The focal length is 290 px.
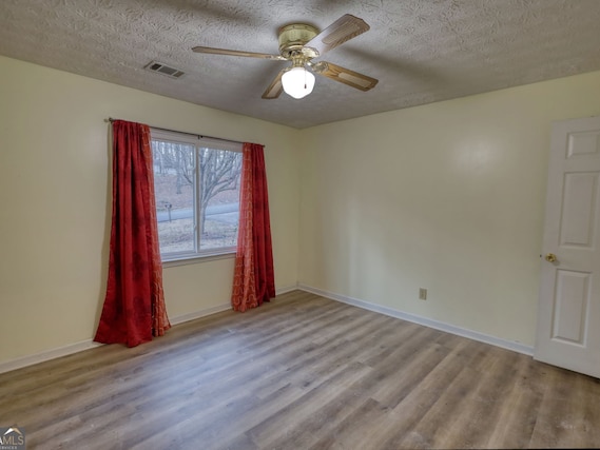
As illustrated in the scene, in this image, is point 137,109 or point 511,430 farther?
point 137,109

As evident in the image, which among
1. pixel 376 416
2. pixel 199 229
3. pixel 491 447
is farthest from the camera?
pixel 199 229

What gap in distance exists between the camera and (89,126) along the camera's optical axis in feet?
8.63

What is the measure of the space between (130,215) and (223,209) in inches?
46.6

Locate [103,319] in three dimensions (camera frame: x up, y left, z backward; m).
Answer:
(-0.90, 1.85, -2.74)

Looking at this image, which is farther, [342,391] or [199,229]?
[199,229]

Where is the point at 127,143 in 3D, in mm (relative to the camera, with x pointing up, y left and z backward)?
(769, 1641, -2756)

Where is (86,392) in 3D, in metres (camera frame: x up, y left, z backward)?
(-1.20, 1.52, -2.07)

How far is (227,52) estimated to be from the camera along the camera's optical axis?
1666 millimetres

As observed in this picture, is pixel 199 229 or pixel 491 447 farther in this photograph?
pixel 199 229

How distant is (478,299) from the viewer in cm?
302

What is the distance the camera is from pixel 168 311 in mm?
3228

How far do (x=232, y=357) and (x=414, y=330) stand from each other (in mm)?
1961

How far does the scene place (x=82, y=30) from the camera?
6.15 feet

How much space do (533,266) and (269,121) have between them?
3.42 meters

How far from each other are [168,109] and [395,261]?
3111 mm

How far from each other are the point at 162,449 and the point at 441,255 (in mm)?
2964

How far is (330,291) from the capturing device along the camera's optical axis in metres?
4.26

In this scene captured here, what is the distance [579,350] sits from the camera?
242cm

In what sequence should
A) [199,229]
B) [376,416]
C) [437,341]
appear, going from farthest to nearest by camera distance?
[199,229]
[437,341]
[376,416]

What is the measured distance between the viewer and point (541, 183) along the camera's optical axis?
2.64 m

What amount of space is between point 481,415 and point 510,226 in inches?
68.1

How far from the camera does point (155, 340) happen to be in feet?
9.43
